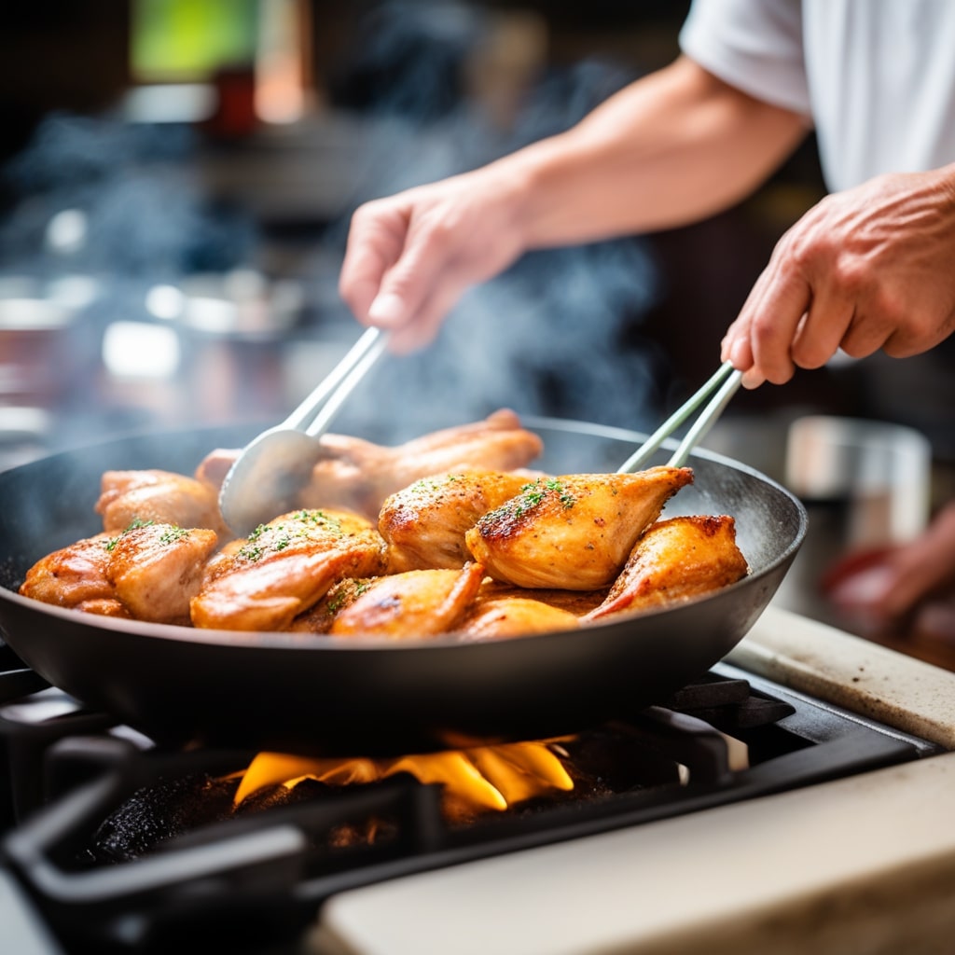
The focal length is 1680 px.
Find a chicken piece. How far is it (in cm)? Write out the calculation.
Location: (413, 462)
Opposite edges: (301, 491), (535, 435)
Size in the image = sqrt((535 - 301)^2 + (491 - 435)^2) = 241 px
Physical size: about 12.2 cm
Distance from the camera = focal length * physical size / size in the image = 1680 * 12.2 / 241 = 85.0 cm
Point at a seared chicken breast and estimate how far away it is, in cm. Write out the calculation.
Location: (572, 528)
Opposite edges: (475, 559), (690, 480)
Size in the image = sqrt((690 - 475)^2 + (559 - 480)^2) = 229 px
Physical size: about 9.7 cm
Distance from the camera = focal length * physical size / size in the image = 1680 * 9.7 / 229 = 71.2 cm
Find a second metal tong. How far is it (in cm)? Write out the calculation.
Location: (291, 445)
Opposite edges: (228, 525), (380, 330)
Size in the image = sqrt((380 - 228)^2 + (525 - 330)^2) = 247 px
Physical size: about 12.0 cm
Distance from the camera = focal length * physical size / size in the image = 1680 * 12.0 / 247 = 81.6 cm
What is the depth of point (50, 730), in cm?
66.3
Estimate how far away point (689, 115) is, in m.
1.07
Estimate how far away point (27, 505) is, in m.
0.83
